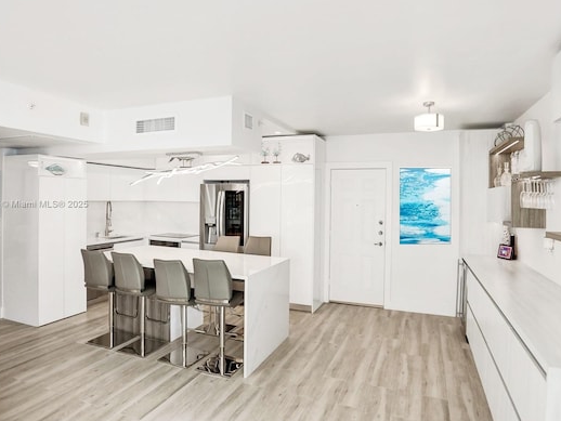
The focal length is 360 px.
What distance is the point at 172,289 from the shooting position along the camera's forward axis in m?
3.44

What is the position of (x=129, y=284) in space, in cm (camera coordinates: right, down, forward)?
(-151, 74, 369)

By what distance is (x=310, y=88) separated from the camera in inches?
124

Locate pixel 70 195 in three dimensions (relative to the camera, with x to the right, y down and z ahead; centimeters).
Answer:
(-274, -20, 483)

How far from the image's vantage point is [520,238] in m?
3.82

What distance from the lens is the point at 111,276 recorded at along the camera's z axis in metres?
3.86

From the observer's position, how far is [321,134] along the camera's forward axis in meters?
5.42

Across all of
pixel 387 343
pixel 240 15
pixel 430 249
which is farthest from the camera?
pixel 430 249

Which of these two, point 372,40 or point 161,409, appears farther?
point 161,409

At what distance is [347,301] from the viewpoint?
548 centimetres

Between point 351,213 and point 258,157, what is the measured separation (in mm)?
1637

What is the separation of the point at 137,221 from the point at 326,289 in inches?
155

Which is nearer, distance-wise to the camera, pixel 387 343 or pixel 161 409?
pixel 161 409

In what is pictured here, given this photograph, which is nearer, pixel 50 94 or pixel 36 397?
pixel 36 397

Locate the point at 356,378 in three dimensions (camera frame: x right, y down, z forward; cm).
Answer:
(69, 151, 324)

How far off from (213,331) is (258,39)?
3367 millimetres

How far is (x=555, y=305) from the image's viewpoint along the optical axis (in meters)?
2.27

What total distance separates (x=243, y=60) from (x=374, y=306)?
4080 mm

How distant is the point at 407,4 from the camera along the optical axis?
1.75 metres

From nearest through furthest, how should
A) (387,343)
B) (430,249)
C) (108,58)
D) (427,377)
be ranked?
(108,58) → (427,377) → (387,343) → (430,249)

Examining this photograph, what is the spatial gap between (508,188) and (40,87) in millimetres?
4671

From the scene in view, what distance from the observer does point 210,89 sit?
3.24 meters

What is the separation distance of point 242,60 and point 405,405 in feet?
9.47
